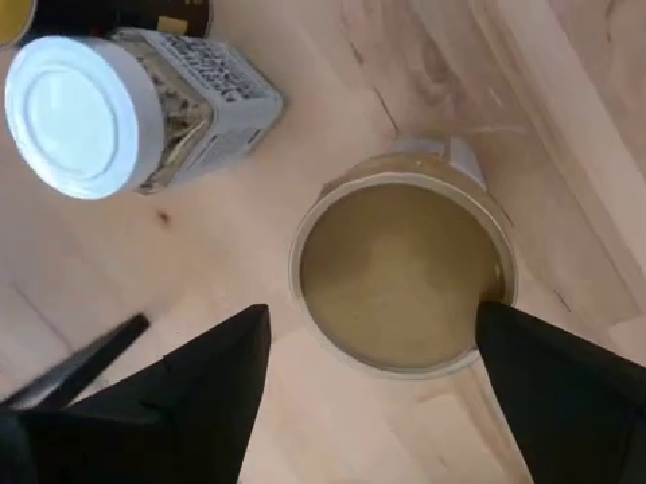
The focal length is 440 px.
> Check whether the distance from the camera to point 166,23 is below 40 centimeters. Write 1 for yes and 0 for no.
1
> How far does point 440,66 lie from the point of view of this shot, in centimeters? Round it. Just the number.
19
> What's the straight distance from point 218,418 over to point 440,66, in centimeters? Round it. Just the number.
18
